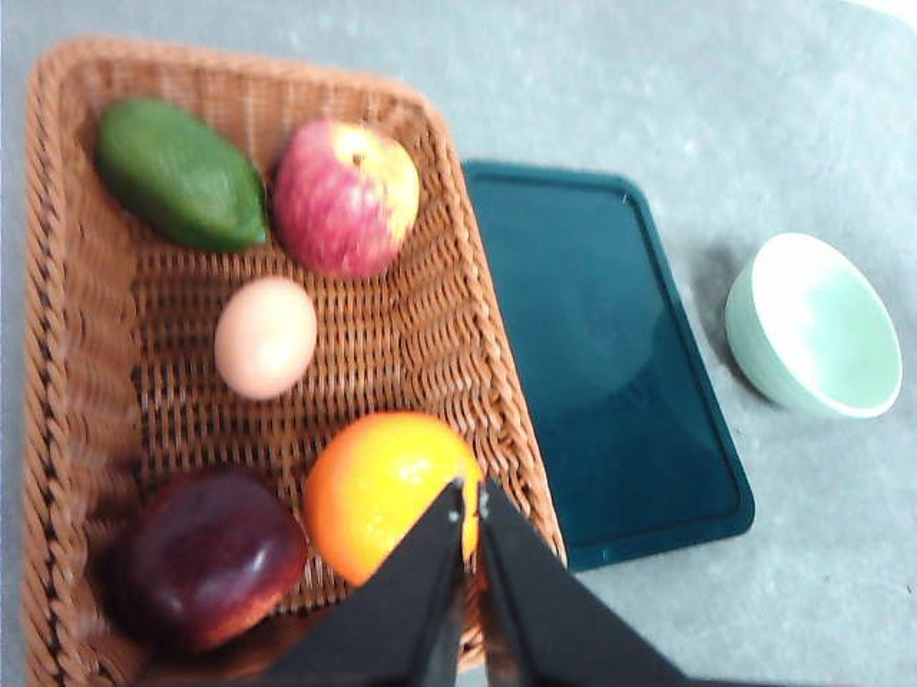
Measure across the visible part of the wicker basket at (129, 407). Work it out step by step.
Actual size ≈ 19.8 cm
Edge pixels: (26, 362), (510, 362)
Size in pixels = 510 - 26 = 484 px
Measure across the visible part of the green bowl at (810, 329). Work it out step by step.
Actual size ≈ 13.8 cm
Edge pixels: (745, 266), (887, 408)
Size in pixels = √((887 - 745)² + (408 - 266)²) = 201 px
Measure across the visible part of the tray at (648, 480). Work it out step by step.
Actual size ≈ 26.9 cm
Edge pixels: (563, 171), (666, 549)
Size in pixels = √((666 - 563)² + (549 - 171)²) = 392 px
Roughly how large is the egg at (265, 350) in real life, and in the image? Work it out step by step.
Actual size ≈ 5.6 cm
Edge pixels: (265, 278), (265, 398)
Size in pixels = 398 - 278 = 120 px
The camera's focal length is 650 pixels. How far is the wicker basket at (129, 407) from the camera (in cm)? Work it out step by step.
Depth = focal length × actual size / size in pixels = 650 × 19.8 / 484 = 26.6 cm
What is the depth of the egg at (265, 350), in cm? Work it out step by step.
Depth = focal length × actual size / size in pixels = 650 × 5.6 / 120 = 30.3 cm
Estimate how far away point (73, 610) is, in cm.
21.0
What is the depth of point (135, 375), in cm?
29.7
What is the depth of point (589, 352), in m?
0.425
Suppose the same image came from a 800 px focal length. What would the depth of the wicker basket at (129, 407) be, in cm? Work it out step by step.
Depth = focal length × actual size / size in pixels = 800 × 19.8 / 484 = 32.7 cm
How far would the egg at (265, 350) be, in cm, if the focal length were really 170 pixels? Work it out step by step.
Depth = focal length × actual size / size in pixels = 170 × 5.6 / 120 = 7.9 cm
